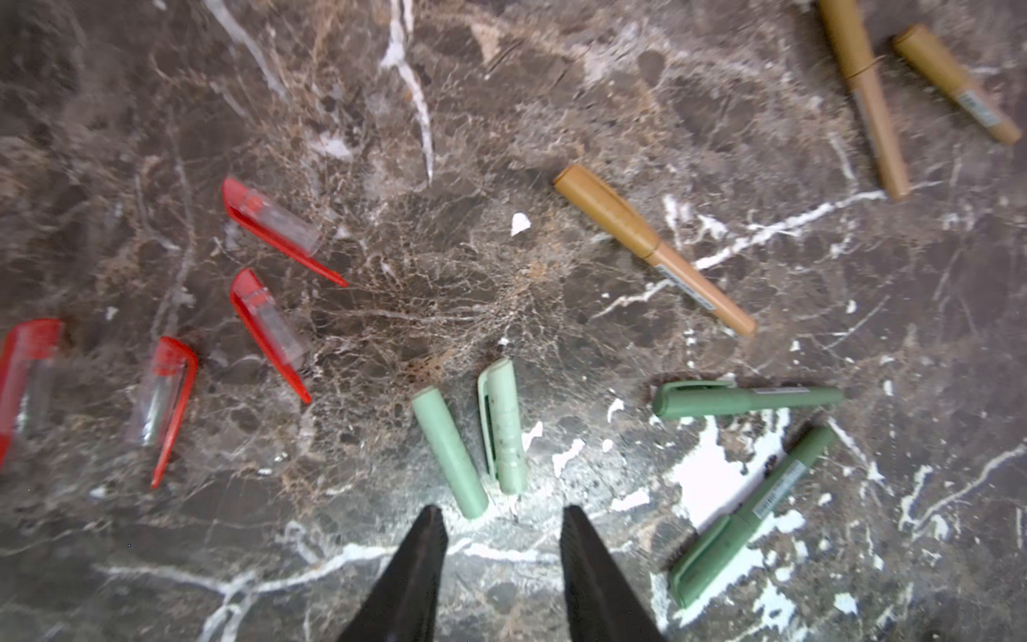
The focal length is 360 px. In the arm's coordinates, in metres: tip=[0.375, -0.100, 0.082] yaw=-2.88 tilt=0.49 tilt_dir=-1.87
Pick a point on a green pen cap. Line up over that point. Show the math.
Green pen cap: at (429, 406)
Going straight down, the gripper lands at: (457, 443)
Offset right in the image ≈ -0.011 m
Offset up in the image ≈ 0.015 m
Image right, in the arm's axes = (cos(yaw), sin(yaw)) = (cos(-2.88), sin(-2.88)) = (-0.966, -0.259)
Image up, in the arm's axes = (-sin(yaw), cos(yaw)) = (0.259, -0.966)
Move = offset right × image right + offset up × image up = -0.011 × (-0.966, -0.259) + 0.015 × (0.259, -0.966) = (0.015, -0.012) m
Target = tip + move = (0.375, -0.100) + (0.015, -0.012) = (0.390, -0.112) m
Length of the move = √(0.015² + (-0.012)²) = 0.019 m
Lined up before moving (within 0.02 m)? 0.019 < 0.02, so yes
